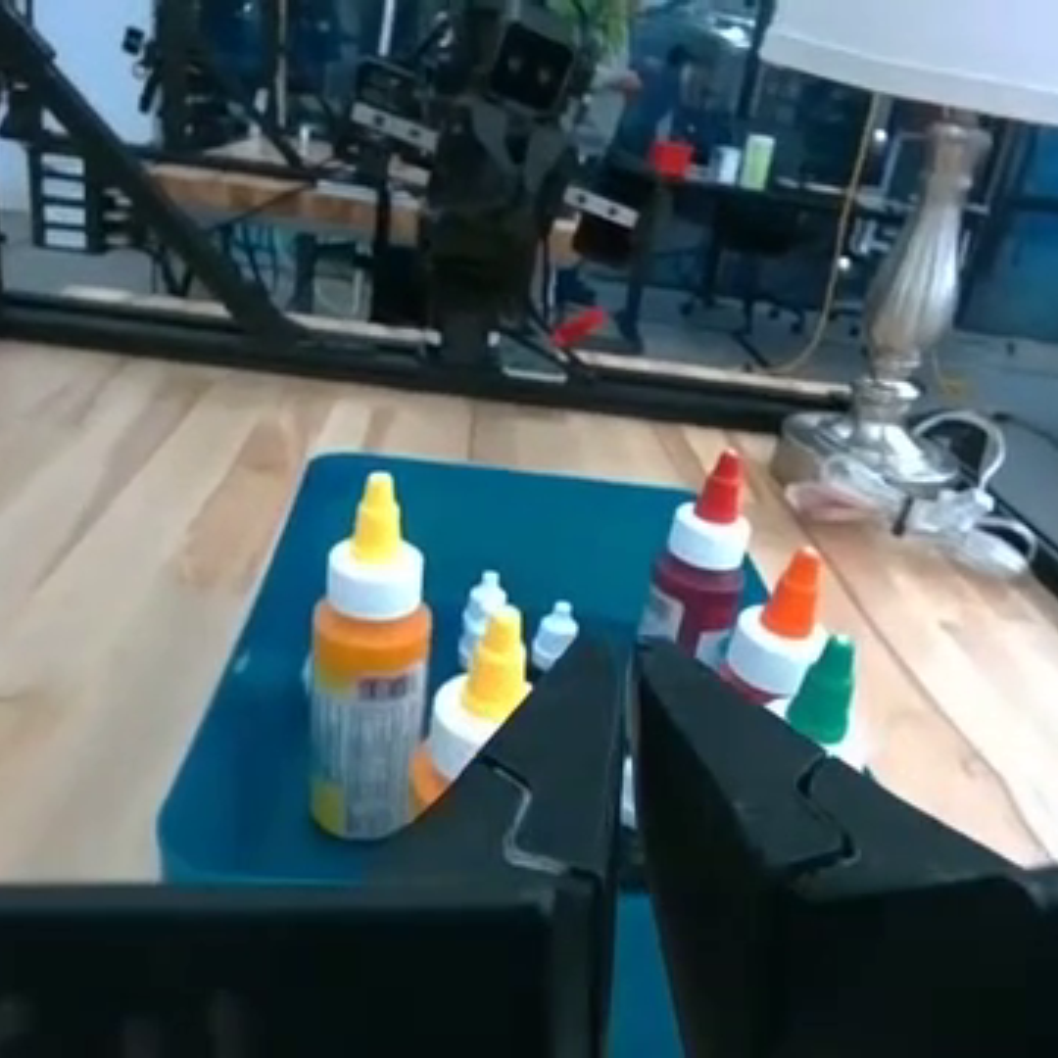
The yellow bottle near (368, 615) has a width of 3.4 centimetres.
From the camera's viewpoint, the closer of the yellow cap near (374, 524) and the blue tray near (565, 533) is the yellow cap.
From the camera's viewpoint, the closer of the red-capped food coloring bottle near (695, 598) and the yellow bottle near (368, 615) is the yellow bottle.
